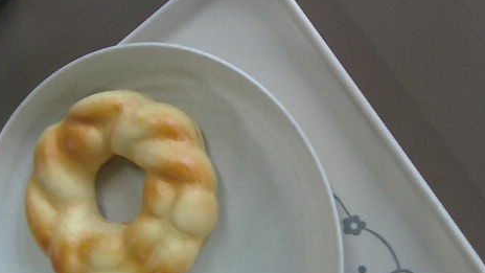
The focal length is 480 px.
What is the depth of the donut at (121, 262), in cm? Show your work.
Physical span ≈ 10.1 cm
Edge pixels: (33, 236), (206, 152)
Apparent span = √((206 − 33)² + (236 − 152)²) = 192 px
Depth = focal length × physical span / apparent span = 480 × 10.1 / 192 = 25.2 cm
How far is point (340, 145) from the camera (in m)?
0.235
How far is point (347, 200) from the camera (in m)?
0.233
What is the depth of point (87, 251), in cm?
23.6
